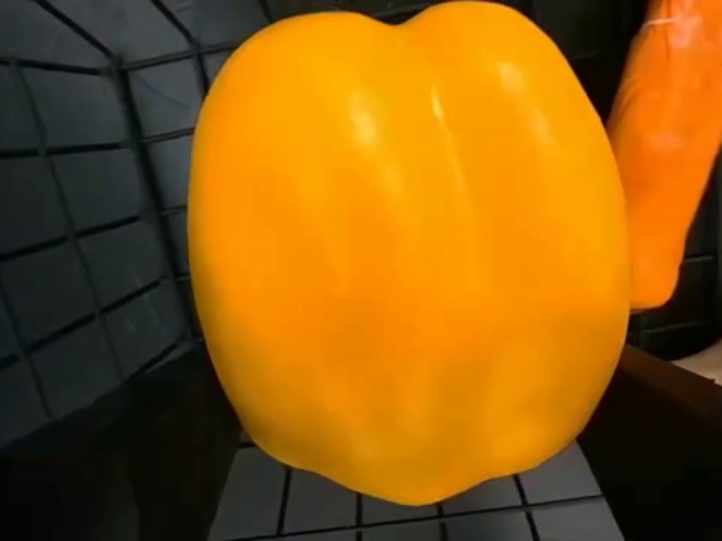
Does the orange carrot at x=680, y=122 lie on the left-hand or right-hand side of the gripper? right
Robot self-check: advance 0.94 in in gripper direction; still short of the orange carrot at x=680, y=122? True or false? true
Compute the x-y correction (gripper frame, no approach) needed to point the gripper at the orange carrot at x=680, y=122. 2.9 in right, 1.8 in up
